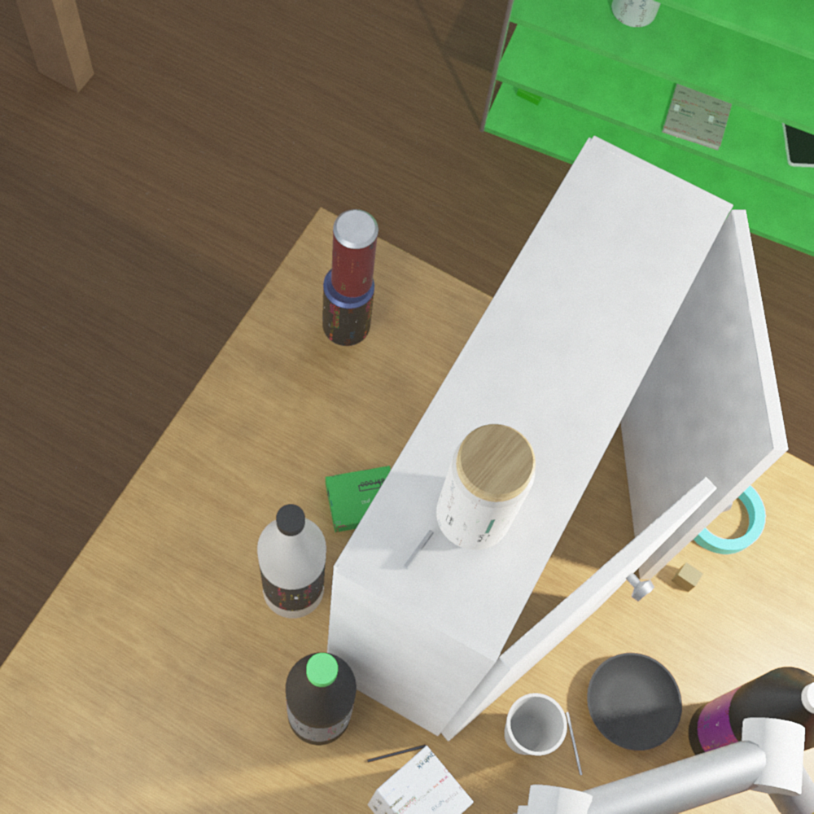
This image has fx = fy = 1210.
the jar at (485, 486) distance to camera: 0.92 meters
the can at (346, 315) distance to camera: 1.56 meters
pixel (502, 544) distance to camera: 1.06 meters
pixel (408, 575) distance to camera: 1.04 meters
